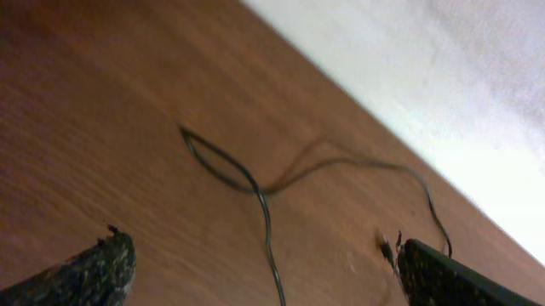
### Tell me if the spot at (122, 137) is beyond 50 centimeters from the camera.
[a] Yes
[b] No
[b]

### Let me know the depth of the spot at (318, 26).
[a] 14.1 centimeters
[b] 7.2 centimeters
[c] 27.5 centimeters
[c]

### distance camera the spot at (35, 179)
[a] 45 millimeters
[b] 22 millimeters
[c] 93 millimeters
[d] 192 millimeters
[d]

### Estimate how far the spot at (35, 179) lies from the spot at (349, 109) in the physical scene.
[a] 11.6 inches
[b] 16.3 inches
[a]

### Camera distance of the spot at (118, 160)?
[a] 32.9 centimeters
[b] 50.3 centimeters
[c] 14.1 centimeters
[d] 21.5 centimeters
[d]

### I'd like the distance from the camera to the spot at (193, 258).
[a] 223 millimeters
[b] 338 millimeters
[a]

